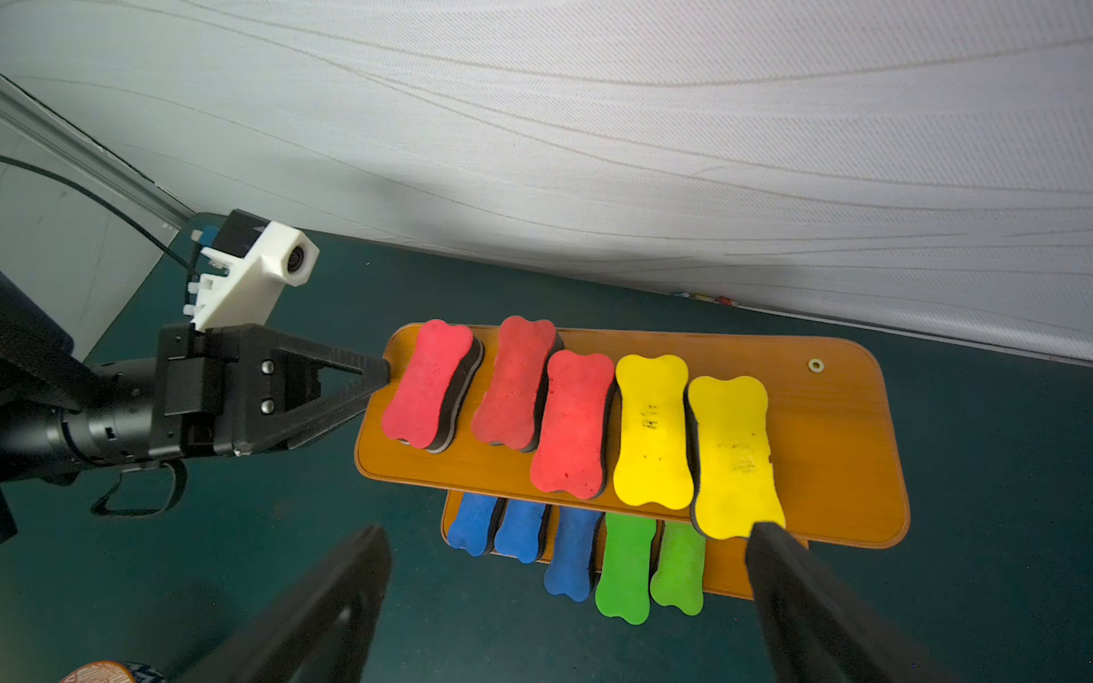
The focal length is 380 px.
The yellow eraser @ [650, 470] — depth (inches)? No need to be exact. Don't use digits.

Seven inches.

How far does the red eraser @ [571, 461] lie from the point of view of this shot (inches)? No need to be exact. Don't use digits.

Eight inches.

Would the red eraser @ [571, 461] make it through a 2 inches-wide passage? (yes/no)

Yes.

